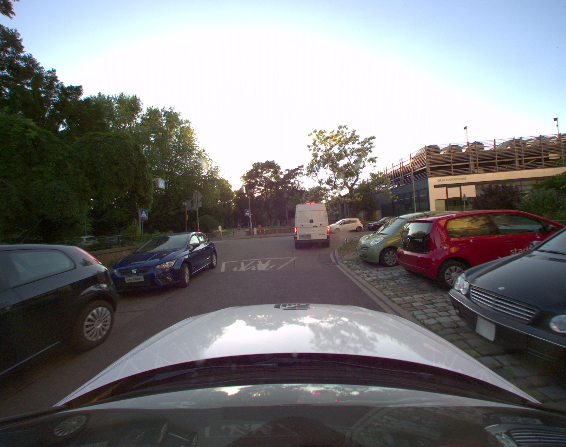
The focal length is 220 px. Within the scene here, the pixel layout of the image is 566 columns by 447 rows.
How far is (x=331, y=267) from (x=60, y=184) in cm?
941

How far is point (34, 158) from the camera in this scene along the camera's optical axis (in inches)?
283

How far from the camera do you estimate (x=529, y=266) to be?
2433 mm

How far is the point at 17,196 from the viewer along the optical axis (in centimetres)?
657

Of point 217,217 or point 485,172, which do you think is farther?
point 217,217

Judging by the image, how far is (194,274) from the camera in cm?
631

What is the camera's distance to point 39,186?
703 cm

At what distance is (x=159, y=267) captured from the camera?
5.16 meters

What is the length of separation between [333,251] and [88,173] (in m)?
10.9

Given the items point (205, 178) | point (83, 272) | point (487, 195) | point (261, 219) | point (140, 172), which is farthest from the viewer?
point (261, 219)

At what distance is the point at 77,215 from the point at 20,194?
137 cm

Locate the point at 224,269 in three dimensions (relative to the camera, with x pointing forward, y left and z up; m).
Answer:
(7.81, 2.08, -1.64)

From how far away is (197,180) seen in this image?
29.2m

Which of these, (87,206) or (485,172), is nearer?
(87,206)

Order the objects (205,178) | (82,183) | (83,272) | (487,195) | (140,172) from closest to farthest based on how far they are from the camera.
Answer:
(83,272) → (82,183) → (140,172) → (487,195) → (205,178)

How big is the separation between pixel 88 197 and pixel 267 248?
8675 millimetres

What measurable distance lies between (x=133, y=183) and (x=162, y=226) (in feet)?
77.2

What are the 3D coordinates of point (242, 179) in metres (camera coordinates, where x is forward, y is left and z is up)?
(45.71, 8.32, 9.19)

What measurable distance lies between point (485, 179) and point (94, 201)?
1448 inches

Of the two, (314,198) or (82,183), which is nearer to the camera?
(82,183)

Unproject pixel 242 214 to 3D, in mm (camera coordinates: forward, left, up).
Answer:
(68967, 12822, 2792)

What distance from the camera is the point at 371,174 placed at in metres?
27.1

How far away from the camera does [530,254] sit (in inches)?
109
